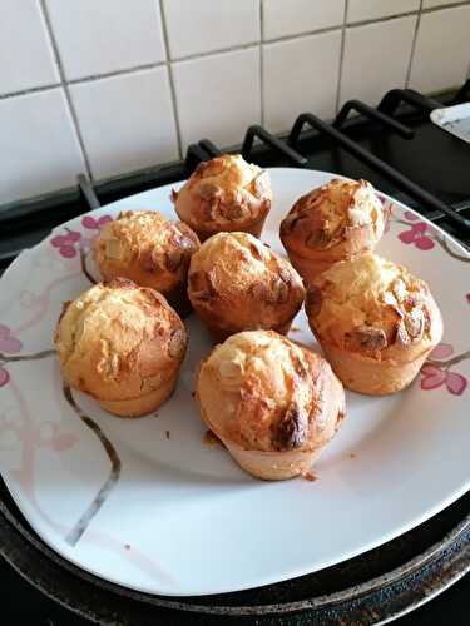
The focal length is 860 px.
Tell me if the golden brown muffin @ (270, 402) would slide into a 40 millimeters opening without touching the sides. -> No.
